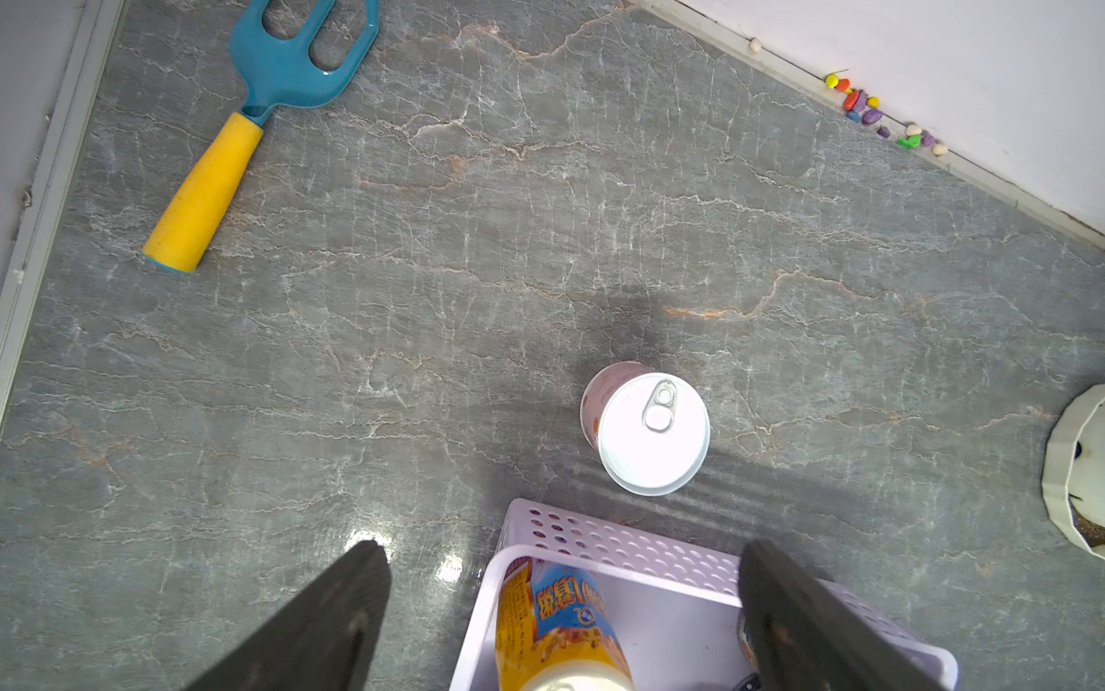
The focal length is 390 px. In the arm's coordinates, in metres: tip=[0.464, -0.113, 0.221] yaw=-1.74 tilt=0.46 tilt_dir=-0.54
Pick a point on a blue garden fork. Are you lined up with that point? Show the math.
Blue garden fork: at (251, 120)
Spot straight below the gripper: (510, 399)
Gap right in the picture: about -0.167 m
Gap up in the picture: about 0.180 m
Picture right, in the arm's axes = (cos(yaw), sin(yaw)) = (cos(-1.74), sin(-1.74)) = (-0.168, -0.986)
Picture up, in the arm's axes = (-sin(yaw), cos(yaw)) = (0.986, -0.168)
Move = gap right * picture right + gap up * picture up = -0.167 * (-0.168, -0.986) + 0.180 * (0.986, -0.168) = (0.206, 0.134) m
Target = tip + move = (0.464, -0.113) + (0.206, 0.134) = (0.670, 0.021) m
Length of the move = sqrt(0.206^2 + 0.134^2) = 0.246 m
Lined up (within 0.02 m)? 0.246 >= 0.02, so no
